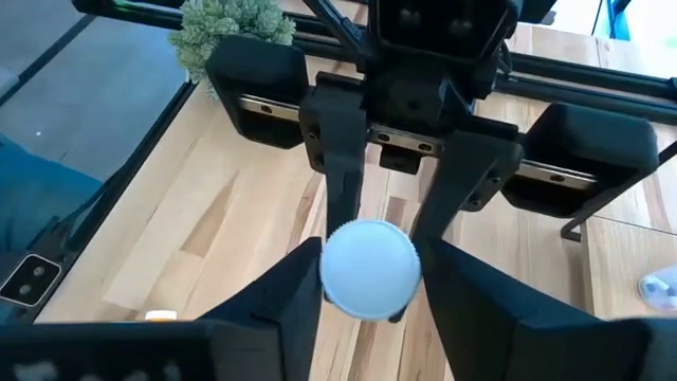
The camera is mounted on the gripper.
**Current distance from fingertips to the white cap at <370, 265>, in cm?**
1.3 cm

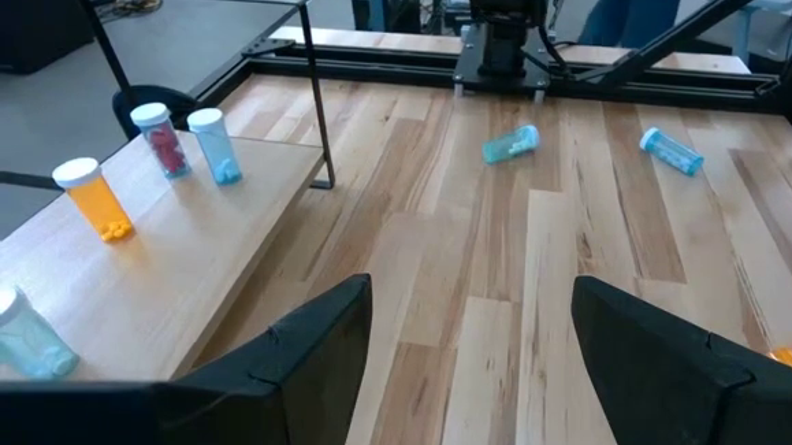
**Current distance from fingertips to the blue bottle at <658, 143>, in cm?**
44.7 cm

